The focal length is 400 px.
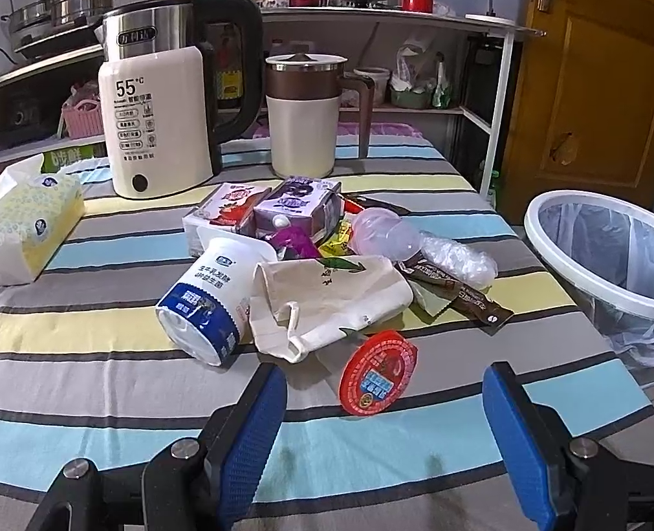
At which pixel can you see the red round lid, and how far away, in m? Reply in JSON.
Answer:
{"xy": [380, 374], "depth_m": 0.190}

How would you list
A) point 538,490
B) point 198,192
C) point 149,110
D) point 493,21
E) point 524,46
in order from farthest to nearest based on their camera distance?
point 524,46 > point 493,21 > point 198,192 > point 149,110 > point 538,490

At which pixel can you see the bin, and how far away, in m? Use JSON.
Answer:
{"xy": [625, 266], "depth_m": 0.421}

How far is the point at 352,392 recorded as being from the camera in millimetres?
183

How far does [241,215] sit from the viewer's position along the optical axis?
0.31 m

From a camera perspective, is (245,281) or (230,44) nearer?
(245,281)

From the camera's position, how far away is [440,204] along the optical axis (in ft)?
1.31

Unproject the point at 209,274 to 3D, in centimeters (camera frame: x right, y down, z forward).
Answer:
(-6.6, 0.5, 21.7)

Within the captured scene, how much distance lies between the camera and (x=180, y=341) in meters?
0.22

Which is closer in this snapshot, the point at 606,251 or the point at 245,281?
the point at 245,281

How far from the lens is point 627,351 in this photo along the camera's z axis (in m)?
0.27

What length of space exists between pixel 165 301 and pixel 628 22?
1560mm

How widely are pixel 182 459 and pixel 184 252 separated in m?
0.27

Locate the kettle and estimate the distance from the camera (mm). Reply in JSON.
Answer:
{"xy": [160, 110], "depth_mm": 374}

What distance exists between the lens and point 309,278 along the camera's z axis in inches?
9.07

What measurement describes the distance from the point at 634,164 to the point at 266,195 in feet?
5.18

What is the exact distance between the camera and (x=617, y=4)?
85.1 centimetres

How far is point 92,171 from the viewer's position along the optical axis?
0.50 meters

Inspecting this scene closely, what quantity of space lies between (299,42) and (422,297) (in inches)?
48.58

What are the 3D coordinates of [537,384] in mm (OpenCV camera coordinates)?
(123, 72, 204)

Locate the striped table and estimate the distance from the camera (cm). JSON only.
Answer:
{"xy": [69, 350], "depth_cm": 23.2}
